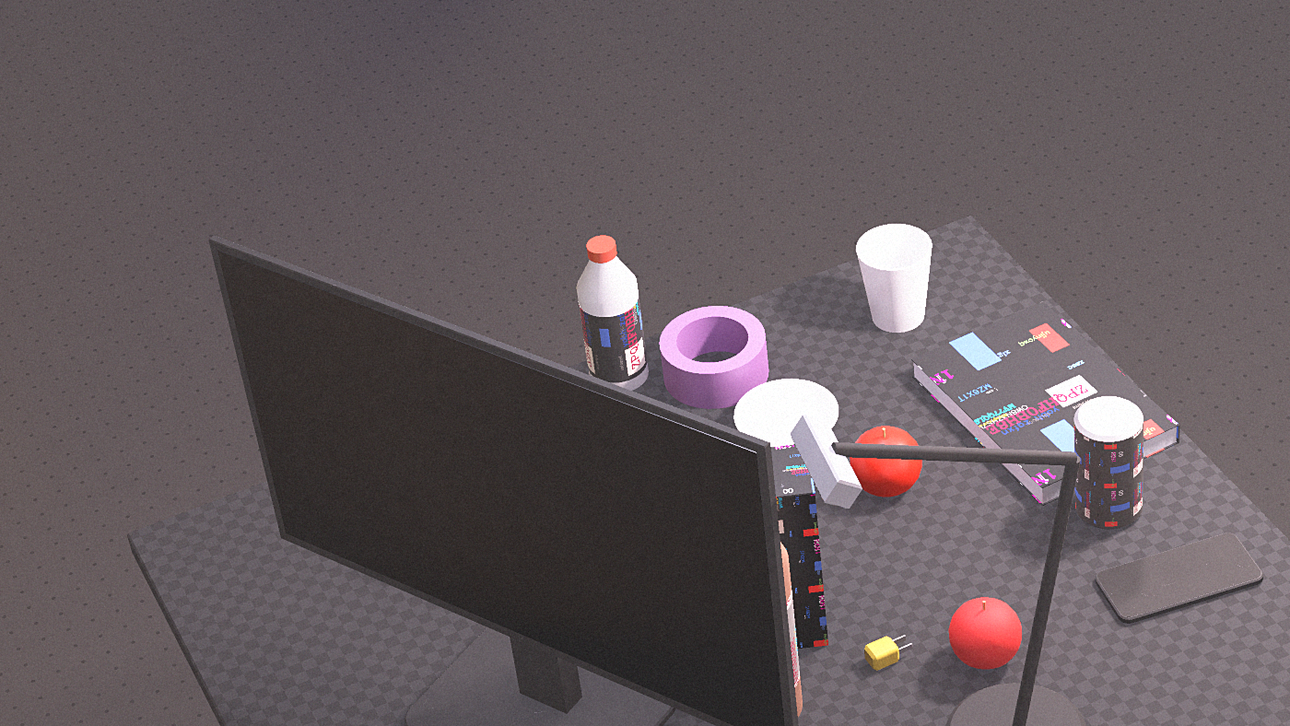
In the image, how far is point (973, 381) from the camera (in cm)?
312.1

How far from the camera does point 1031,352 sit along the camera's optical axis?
314.7cm

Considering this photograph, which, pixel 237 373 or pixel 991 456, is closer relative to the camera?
pixel 991 456

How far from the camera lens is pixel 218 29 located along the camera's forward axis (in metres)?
5.243

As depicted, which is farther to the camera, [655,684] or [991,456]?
[655,684]

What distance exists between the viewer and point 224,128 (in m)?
5.008

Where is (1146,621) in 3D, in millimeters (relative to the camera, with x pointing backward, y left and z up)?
(-2868, -474, -244)

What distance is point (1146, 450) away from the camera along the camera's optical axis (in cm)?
303.8

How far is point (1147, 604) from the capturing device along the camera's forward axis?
287.3cm

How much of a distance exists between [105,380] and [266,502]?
147.1 cm

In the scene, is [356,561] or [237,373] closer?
[356,561]

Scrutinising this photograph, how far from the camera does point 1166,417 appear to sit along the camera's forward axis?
304.8 centimetres

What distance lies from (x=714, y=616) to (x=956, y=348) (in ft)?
2.213

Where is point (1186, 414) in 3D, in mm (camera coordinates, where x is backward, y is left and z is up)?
(-4229, -754, -71)

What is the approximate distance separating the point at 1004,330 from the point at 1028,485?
224mm

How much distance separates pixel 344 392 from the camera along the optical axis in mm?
2718

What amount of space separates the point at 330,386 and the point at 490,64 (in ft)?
7.896

